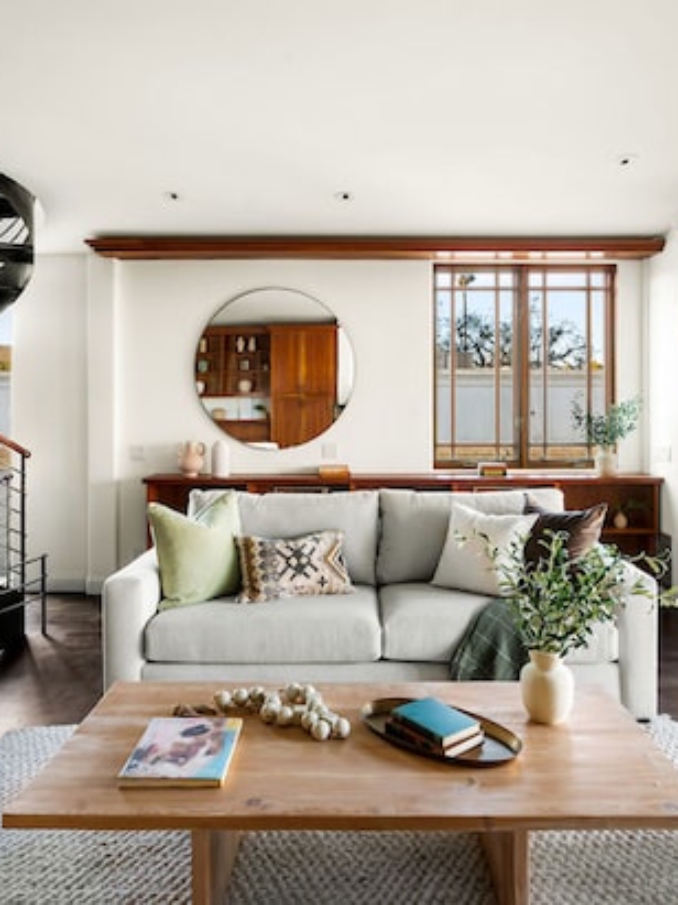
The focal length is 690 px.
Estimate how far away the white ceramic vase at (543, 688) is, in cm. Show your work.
Edge pixels: (548, 651), (548, 726)
Physical size ≈ 19.8 cm
Size in pixels = 726 − 651 = 75 px
Depth = focal length × physical size ÷ size in pixels = 690 × 19.8 ÷ 75 = 182.2 cm
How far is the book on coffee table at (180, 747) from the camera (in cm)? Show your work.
Edge pixels: (119, 783), (241, 719)
Physical size ≈ 32.1 cm
Size in pixels = √((241 − 119)² + (783 − 719)²) = 138 px
Depth = focal length × physical size ÷ size in pixels = 690 × 32.1 ÷ 138 = 160.5 cm
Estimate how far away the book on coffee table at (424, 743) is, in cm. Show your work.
Edge pixels: (390, 731), (484, 733)
Physical size ≈ 22.7 cm
Size in pixels = √((484 − 390)² + (733 − 731)²) = 94 px
Depth = focal length × physical size ÷ size in pixels = 690 × 22.7 ÷ 94 = 166.6 cm
